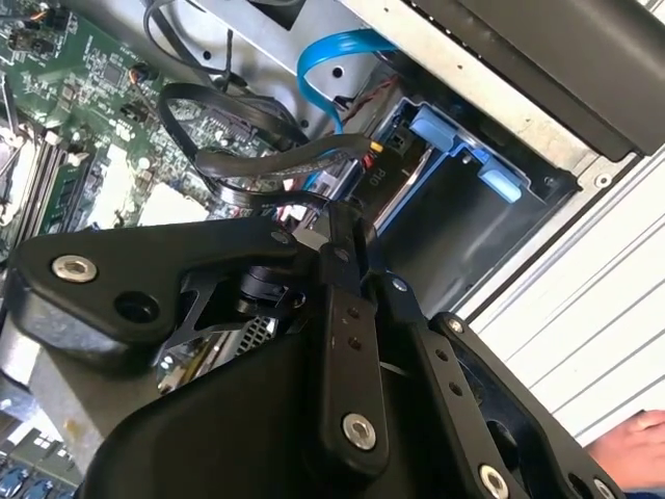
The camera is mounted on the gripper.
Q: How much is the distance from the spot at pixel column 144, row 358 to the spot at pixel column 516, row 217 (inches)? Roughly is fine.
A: ~6 inches
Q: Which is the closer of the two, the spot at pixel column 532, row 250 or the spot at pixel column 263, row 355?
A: the spot at pixel column 263, row 355
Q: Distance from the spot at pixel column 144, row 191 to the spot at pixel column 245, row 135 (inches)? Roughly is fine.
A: ~4 inches
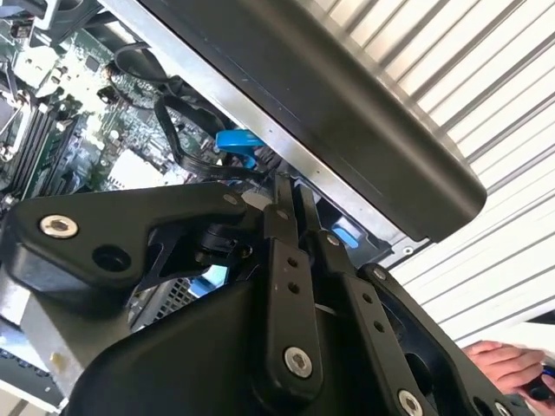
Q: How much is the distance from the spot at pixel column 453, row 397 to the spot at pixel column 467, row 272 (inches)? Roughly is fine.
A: ~13 inches
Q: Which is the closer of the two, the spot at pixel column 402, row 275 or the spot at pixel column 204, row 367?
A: the spot at pixel column 204, row 367
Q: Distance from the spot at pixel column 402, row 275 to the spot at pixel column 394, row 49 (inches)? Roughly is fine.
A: ~9 inches
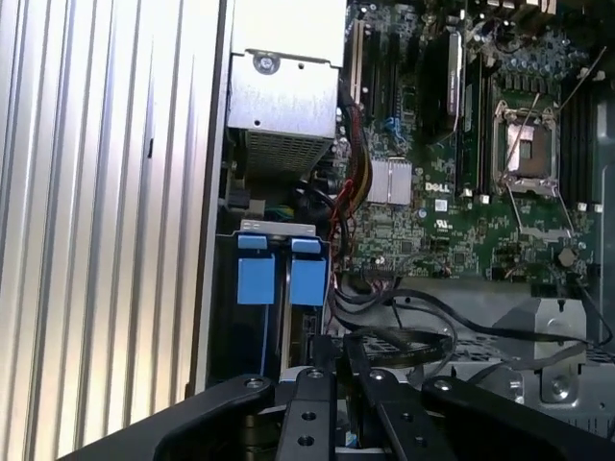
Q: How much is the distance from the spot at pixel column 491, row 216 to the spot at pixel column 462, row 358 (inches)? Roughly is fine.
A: ~6 inches
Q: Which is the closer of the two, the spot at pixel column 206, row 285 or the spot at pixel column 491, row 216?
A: the spot at pixel column 206, row 285
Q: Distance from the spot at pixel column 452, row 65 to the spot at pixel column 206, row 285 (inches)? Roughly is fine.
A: ~11 inches
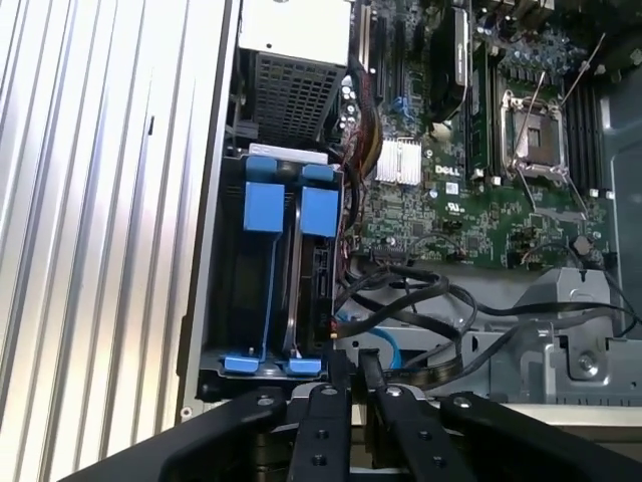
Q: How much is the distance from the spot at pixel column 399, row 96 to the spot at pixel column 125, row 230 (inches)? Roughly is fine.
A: ~11 inches
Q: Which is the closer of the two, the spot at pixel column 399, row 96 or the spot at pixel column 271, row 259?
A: the spot at pixel column 271, row 259
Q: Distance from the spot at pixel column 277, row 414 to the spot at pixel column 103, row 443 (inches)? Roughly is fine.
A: ~11 inches
